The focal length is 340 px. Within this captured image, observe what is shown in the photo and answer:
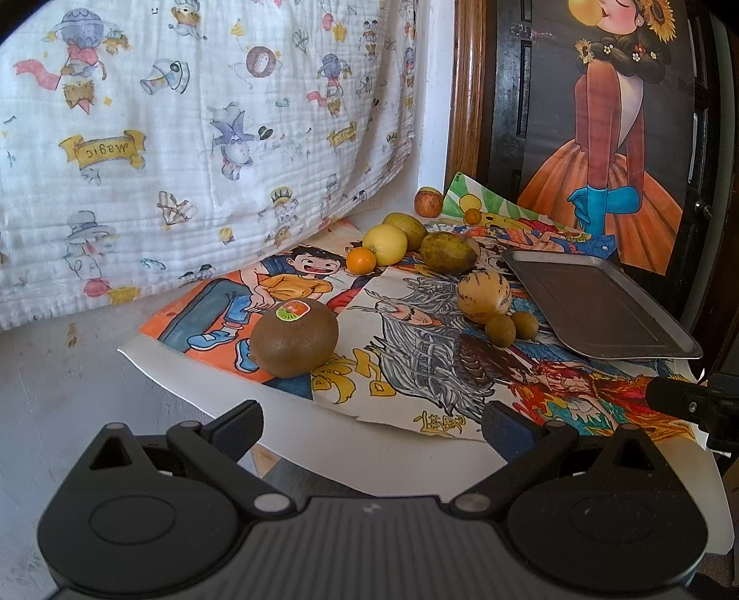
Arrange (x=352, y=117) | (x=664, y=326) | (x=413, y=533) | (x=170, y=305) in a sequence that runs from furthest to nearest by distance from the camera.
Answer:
(x=352, y=117), (x=664, y=326), (x=170, y=305), (x=413, y=533)

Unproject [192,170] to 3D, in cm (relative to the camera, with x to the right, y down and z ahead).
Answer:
(-15.3, -12.8, 24.2)

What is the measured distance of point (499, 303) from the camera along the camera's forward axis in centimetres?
29.2

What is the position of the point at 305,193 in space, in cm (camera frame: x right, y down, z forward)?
(-8.0, -15.1, 38.1)

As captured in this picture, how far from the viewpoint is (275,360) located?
0.21 meters

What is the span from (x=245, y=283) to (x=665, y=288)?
1285 millimetres

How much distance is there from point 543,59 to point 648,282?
0.80m

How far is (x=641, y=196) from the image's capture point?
2.564ft

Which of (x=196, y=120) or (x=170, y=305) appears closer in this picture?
(x=196, y=120)

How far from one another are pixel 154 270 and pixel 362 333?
0.613 ft

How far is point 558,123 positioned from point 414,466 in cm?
104.4

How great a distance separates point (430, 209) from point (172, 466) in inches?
28.18

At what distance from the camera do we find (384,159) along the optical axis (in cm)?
54.6

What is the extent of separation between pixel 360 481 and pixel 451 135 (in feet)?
2.61

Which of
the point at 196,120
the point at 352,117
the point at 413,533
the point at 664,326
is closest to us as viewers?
the point at 413,533

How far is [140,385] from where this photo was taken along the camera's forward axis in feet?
0.72

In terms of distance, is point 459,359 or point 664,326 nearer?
point 459,359

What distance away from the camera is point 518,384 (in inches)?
9.25

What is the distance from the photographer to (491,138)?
0.87 metres

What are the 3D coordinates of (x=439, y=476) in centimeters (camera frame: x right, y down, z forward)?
(3.6, 8.3, 16.7)

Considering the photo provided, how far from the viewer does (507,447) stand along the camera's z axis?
0.358ft

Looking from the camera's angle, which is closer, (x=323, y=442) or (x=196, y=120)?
(x=323, y=442)

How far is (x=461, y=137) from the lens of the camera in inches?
28.28
